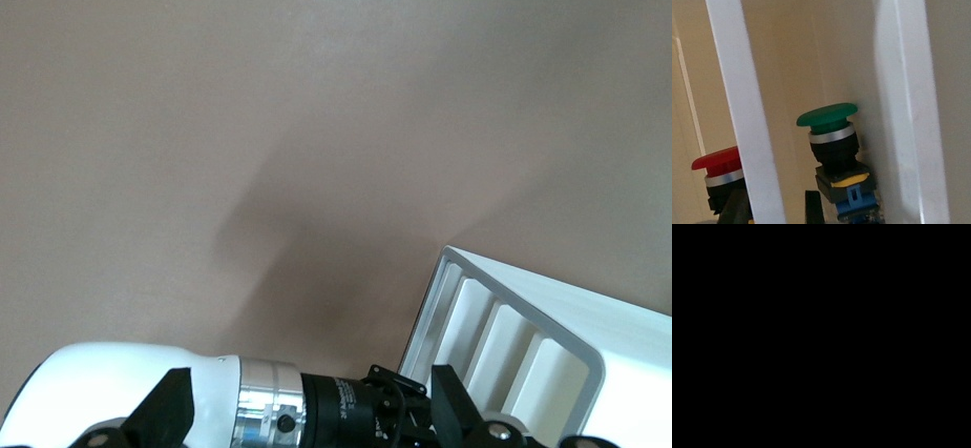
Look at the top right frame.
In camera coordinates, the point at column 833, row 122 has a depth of 7.5 in.
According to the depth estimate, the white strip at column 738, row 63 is 4.3 in from the camera.
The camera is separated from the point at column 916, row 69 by 4.9 in.
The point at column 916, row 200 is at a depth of 5.4 in.
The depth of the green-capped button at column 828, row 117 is 7.4 in.
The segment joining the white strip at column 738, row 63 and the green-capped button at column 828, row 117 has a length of 3.5 in.
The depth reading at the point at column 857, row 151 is 7.7 in.
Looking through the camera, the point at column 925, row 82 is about 4.9 in away.
